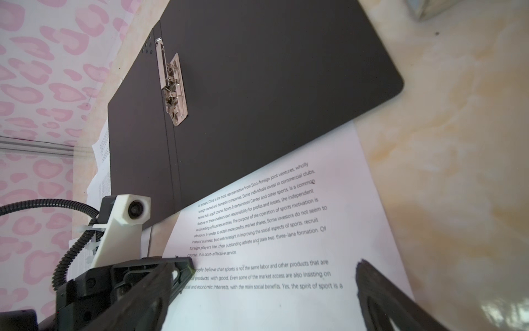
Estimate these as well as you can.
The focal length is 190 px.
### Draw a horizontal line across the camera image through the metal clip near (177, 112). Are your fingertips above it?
No.

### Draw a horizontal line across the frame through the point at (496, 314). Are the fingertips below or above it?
In the frame, the fingertips are above the point at (496, 314).

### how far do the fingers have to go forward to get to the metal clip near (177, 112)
Roughly 193 millimetres.

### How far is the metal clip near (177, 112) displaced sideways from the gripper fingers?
Close to 112 millimetres to the left.

